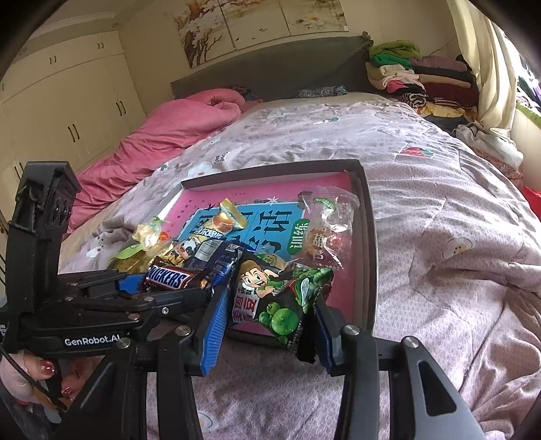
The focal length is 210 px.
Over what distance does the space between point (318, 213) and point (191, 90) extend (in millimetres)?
2472

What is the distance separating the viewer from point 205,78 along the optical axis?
5.536ft

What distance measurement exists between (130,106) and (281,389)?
10.499 ft

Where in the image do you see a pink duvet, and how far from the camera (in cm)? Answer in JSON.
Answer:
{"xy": [169, 135], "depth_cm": 67.0}

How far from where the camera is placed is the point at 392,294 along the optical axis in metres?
0.146

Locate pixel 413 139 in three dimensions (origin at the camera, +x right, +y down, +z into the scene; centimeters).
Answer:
(32.6, -21.8, 34.5)

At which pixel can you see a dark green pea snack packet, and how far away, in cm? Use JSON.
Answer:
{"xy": [277, 298], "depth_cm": 9.5}

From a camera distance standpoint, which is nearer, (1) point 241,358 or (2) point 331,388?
(2) point 331,388

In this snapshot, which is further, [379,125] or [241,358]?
[379,125]

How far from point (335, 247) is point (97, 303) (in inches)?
6.51

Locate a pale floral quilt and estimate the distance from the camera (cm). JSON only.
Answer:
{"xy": [440, 210], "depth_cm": 16.4}

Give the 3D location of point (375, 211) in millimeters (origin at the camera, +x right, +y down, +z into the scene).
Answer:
(116, -28, 203)

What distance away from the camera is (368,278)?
0.134 meters

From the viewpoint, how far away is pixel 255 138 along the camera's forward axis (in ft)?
1.770

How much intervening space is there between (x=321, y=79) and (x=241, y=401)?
2.064 m

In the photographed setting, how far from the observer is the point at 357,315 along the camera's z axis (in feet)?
0.409

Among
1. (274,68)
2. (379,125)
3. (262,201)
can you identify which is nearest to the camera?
(262,201)

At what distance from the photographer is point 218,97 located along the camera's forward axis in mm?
1032

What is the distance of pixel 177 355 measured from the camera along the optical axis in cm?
6.1

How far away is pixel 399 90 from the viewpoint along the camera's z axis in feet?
3.145
